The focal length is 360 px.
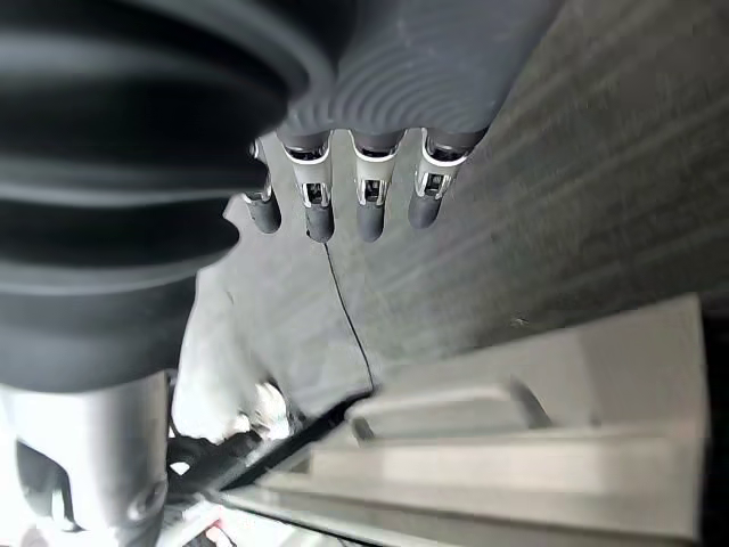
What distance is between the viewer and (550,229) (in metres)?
0.584

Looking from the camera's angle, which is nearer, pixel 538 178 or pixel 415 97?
pixel 415 97

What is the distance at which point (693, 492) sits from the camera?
108 mm

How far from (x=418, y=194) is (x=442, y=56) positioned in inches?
4.05

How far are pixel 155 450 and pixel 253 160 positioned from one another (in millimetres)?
182

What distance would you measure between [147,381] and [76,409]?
0.027 meters

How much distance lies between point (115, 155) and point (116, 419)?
0.148 metres

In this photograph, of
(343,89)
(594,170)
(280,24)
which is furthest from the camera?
(594,170)

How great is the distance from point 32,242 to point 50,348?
0.220 feet

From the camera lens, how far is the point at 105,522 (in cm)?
19.7

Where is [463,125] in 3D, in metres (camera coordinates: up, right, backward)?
(0.045, 0.032, -0.098)

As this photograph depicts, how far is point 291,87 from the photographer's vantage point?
0.062m

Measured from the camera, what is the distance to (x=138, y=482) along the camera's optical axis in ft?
0.630

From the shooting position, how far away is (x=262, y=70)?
5.4 centimetres

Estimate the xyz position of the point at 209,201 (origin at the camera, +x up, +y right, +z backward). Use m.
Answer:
(0.022, -0.033, -0.086)

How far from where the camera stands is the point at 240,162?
0.204ft

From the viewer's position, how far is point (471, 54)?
0.069 meters

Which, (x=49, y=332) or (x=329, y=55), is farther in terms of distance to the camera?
(x=49, y=332)

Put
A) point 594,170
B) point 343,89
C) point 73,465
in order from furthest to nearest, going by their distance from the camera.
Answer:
point 594,170 > point 73,465 > point 343,89

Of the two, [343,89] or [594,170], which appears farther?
[594,170]

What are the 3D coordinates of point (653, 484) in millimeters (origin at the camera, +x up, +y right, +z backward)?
(-64, 103, -119)

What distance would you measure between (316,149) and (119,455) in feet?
0.552

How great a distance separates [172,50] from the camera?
44 mm
